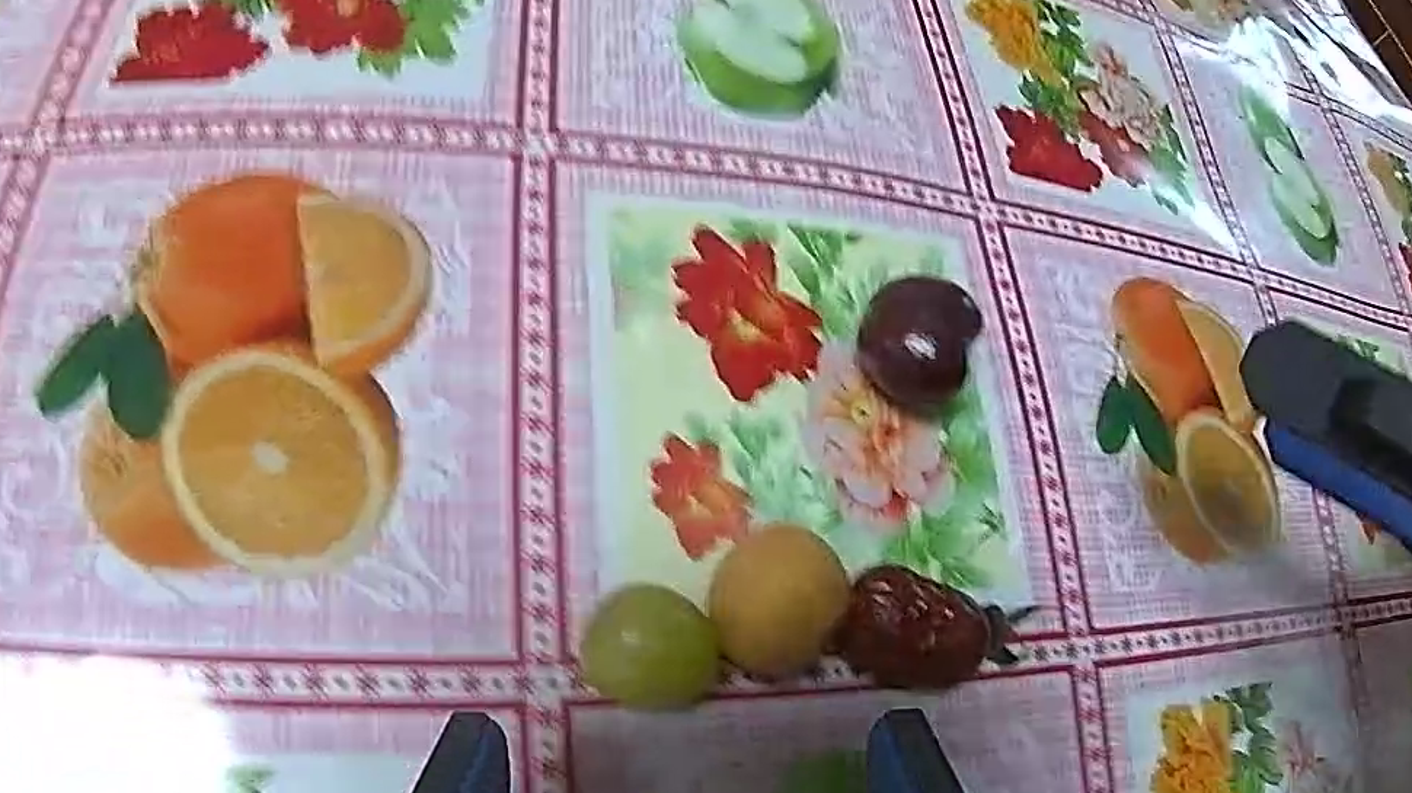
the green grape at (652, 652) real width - 2.3 centimeters.
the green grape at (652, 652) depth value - 15.0 centimeters.
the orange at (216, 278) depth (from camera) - 16.3 centimeters.
